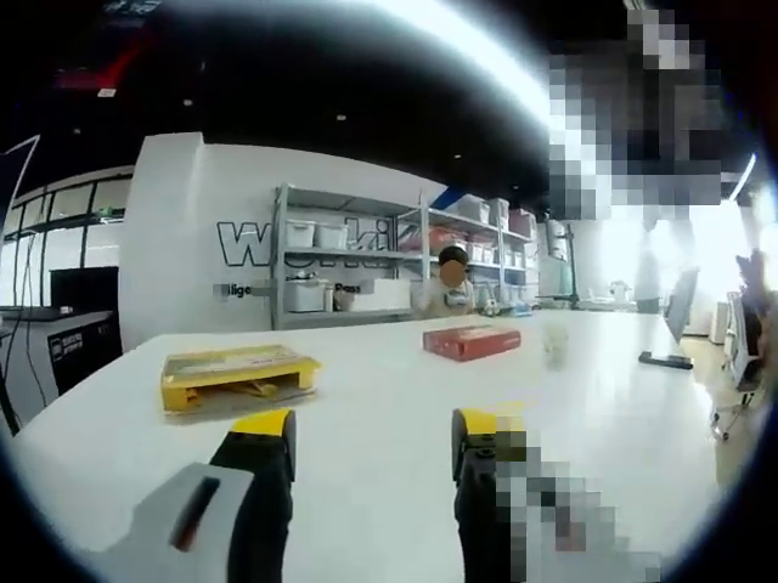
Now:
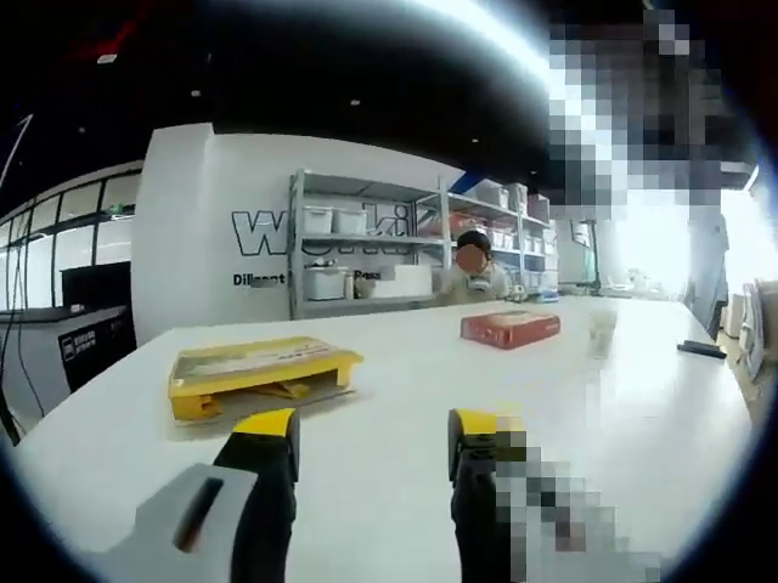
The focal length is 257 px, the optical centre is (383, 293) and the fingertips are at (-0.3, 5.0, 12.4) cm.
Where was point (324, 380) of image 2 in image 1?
[286, 382]
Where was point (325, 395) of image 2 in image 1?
[288, 395]
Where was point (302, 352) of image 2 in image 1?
[272, 358]
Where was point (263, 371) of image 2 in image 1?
[238, 371]
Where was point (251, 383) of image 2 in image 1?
[226, 380]
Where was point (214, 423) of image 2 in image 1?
[197, 413]
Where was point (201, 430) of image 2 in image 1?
[184, 419]
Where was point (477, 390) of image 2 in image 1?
[432, 397]
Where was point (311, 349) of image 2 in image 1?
[281, 356]
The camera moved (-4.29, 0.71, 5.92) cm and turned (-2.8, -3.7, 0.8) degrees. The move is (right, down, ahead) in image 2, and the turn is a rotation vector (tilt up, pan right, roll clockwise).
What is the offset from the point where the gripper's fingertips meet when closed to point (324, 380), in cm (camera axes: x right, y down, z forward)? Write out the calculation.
Match in image 1: (286, 382)
Lens distortion: too large to triangulate
Depth ~ 32.4 cm
Right of the camera ~ -7.8 cm
Down from the camera ~ 11.6 cm
Offset = (right, down, depth) - fingertips = (-7.8, 11.6, 32.4) - (-0.3, 5.0, 12.4) = (-7.5, 6.6, 20.0) cm
Between the fingers? no
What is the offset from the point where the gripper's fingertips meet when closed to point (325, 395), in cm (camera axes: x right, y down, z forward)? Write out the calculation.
Match in image 1: (288, 395)
Lens distortion: too large to triangulate
Depth ~ 30.9 cm
Right of the camera ~ -7.6 cm
Down from the camera ~ 13.2 cm
Offset = (right, down, depth) - fingertips = (-7.6, 13.2, 30.9) - (-0.3, 5.0, 12.4) = (-7.3, 8.2, 18.5) cm
Between the fingers? no
